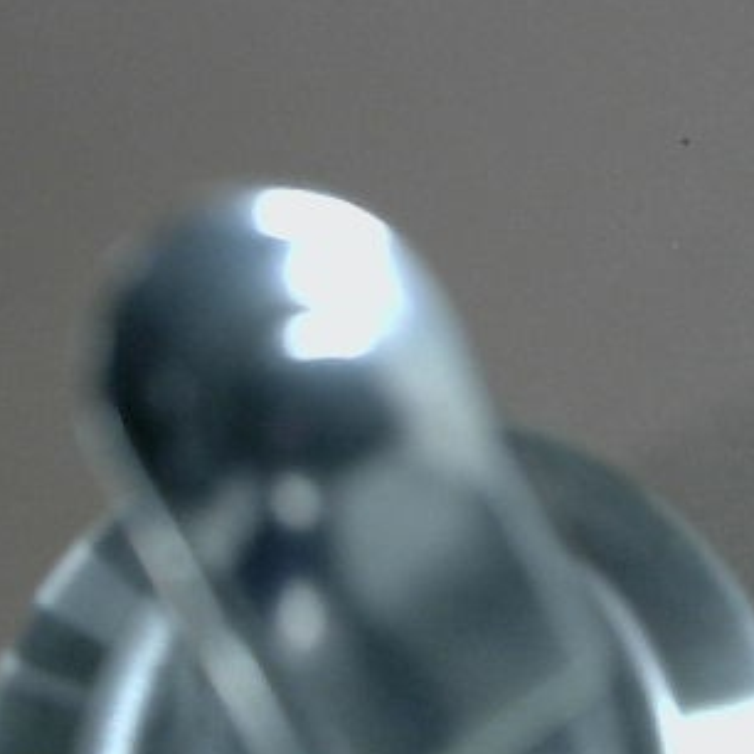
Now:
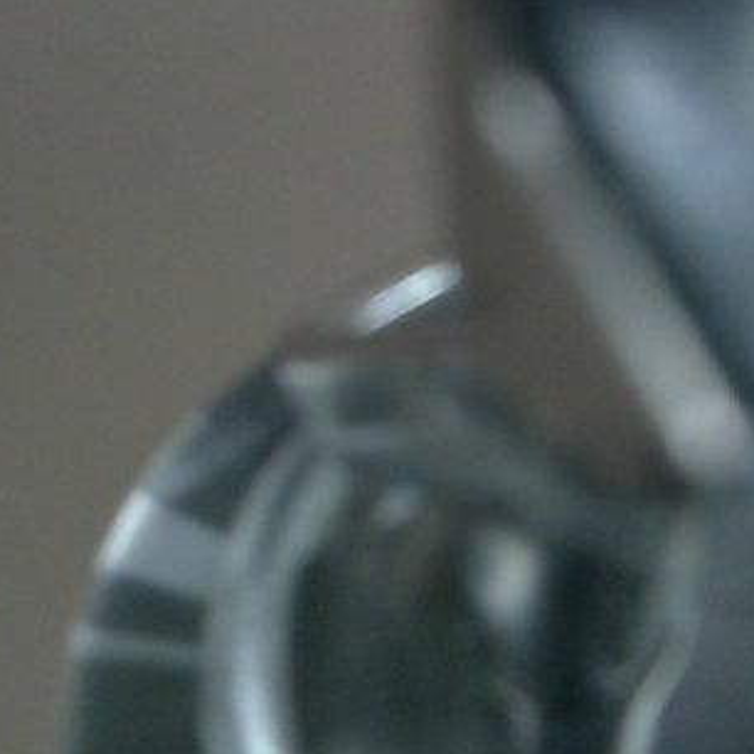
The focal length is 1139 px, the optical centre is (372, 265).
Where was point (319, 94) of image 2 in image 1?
[238, 123]
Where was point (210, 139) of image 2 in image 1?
[135, 166]
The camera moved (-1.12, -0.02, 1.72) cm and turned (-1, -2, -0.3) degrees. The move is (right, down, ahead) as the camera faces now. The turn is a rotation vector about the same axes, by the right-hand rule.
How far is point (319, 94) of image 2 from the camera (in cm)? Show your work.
In image 1: (238, 123)
Lens distortion: small
With the camera's turn undone = (238, 123) rotated by (1, 2, 0.3) degrees = (279, 103)
Shift in x = 279 - 319 = -40 px
Pixels from centre = 279 - 372 = -93 px
Depth = (focal length * move right - pixels from centre * move ahead) / shift = (1139 * (-1.12) - (-93) * 1.72) / (-40) = (-1275.68 - (-159.96)) / (-40) = -1115.72 / (-40) = 27.9 cm
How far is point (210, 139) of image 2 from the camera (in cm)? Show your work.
In image 1: (135, 166)
Lens distortion: small
With the camera's turn undone = (135, 166) rotated by (1, 2, 0.3) degrees = (176, 146)
Shift in x = 176 - 210 = -34 px
Pixels from centre = 176 - 372 = -196 px
Depth = (focal length * move right - pixels from centre * move ahead) / shift = (1139 * (-1.12) - (-196) * 1.72) / (-34) = (-1275.68 - (-337.12)) / (-34) = -938.56 / (-34) = 27.6 cm
